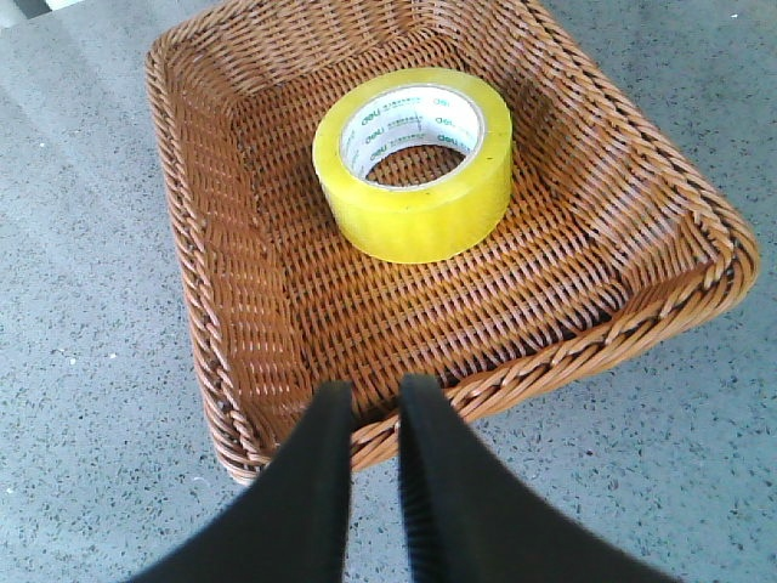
### where is the tape relative to the camera? answer as x, y, z in cm, using x right, y up, z backward.
(1.7, 2.1, -30.7)

